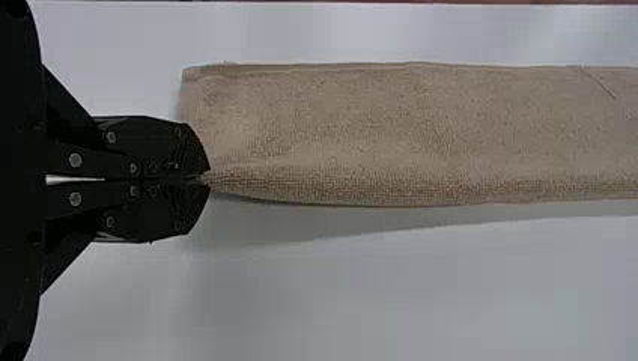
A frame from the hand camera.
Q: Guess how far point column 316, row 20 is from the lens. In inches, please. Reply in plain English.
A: Its depth is about 15.3 inches.
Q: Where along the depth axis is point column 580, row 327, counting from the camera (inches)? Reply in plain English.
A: Roughly 9.1 inches from the viewpoint.
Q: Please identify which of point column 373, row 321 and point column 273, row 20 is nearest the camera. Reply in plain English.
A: Pretty sure it's point column 373, row 321.
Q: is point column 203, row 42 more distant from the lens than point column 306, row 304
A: yep
